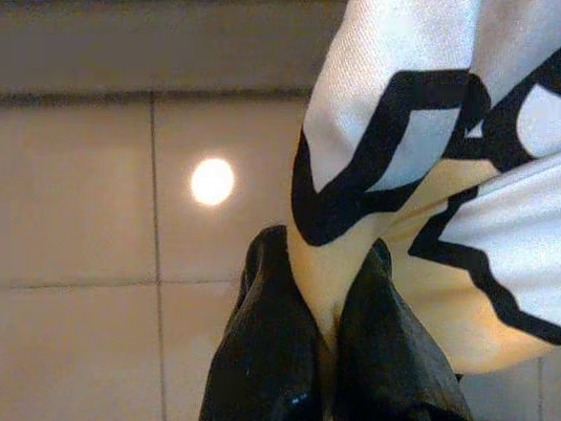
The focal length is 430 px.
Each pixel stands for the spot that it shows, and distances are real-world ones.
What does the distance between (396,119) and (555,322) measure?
72mm

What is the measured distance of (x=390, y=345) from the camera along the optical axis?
59 millimetres

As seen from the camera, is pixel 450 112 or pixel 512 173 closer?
pixel 450 112

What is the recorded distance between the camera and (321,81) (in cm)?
6.2

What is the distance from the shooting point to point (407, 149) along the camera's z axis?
6.1 centimetres

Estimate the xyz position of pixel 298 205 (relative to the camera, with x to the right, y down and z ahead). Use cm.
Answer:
(0.3, -0.1, 6.6)

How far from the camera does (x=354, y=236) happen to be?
0.065 m

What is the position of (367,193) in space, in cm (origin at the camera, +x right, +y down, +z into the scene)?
(1.3, -0.2, 6.2)

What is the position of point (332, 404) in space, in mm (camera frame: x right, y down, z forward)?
(8, 31, 68)

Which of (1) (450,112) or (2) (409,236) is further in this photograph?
(2) (409,236)

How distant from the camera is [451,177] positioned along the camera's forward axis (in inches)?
4.03

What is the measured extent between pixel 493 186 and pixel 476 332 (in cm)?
3.5

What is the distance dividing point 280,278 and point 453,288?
55 mm

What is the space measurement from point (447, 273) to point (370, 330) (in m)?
0.051

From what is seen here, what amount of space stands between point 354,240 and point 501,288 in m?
0.056

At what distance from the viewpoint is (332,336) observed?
0.220ft

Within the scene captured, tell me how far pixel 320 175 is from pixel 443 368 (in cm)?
3.4

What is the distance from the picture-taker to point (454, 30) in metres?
0.058

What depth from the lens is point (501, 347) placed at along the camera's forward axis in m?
0.100

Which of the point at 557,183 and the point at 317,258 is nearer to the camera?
the point at 317,258

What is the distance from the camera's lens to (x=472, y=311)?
102 millimetres
